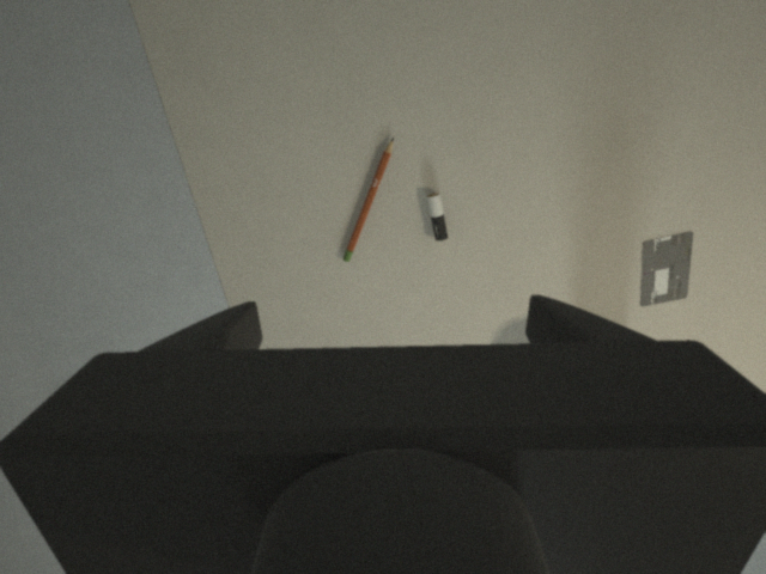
How far is the battery at pixel column 437, row 217 laterally from where the fingertips are? I need it in cm. Round it. Tell me briefly. -> For the battery at pixel column 437, row 217: 5 centimetres to the right.
Is the pencil at pixel column 369, row 201 rightward of where the gripper currently is? -> no
how far to strafe and how far to raise or lower to aim at point column 660, row 147
I need it in cm. Round it. Tell me briefly. -> 28 centimetres to the right and 3 centimetres up.
What is the fingertip distance to point column 378, row 148? I need it in cm. Round it. Tell me briefly. -> roughly 30 centimetres
Lateral shift needed to align the end effector with point column 557, row 263? I need it in cm. Round it. Tell me briefly. -> 19 centimetres to the right, more or less.
